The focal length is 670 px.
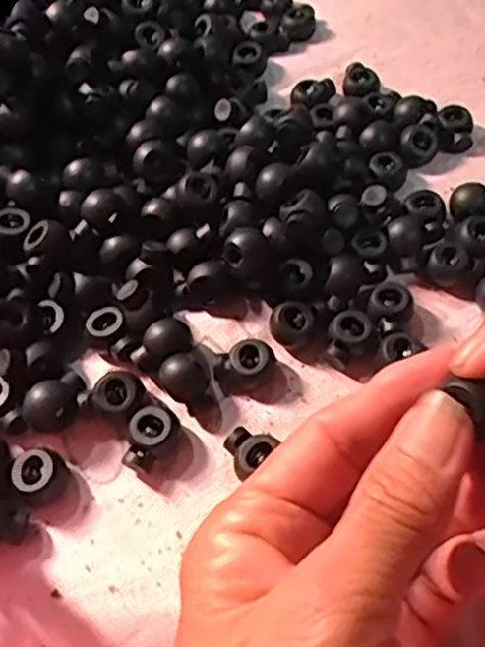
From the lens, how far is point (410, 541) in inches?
6.10

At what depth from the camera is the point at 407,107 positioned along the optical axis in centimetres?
29.8

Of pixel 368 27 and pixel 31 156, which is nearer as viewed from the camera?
pixel 31 156

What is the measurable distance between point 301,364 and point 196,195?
79 millimetres

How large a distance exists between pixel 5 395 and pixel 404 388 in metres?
0.139

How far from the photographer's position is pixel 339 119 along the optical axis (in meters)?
0.295

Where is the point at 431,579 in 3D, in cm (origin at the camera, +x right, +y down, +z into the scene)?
(5.4, 7.2, 19.2)

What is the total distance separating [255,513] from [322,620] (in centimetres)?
4.2

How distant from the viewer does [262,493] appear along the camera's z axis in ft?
0.598

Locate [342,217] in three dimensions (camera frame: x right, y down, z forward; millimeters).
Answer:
(40, -42, 262)

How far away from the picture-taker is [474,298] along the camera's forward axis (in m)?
0.259

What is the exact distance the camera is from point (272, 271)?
25.4cm

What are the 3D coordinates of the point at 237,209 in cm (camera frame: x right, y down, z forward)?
(-0.2, -4.4, 26.1)

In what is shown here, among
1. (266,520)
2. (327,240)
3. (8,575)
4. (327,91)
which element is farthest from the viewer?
(327,91)

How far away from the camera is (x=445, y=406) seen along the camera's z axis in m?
0.165

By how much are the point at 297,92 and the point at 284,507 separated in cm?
20.7

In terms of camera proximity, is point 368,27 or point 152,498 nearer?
point 152,498

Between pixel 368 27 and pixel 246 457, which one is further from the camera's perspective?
pixel 368 27

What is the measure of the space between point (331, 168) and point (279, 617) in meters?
0.183

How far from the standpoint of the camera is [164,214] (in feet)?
0.880

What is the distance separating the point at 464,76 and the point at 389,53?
0.040 meters

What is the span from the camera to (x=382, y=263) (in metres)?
0.262

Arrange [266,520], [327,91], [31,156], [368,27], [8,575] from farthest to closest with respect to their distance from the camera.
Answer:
[368,27] → [327,91] → [31,156] → [8,575] → [266,520]
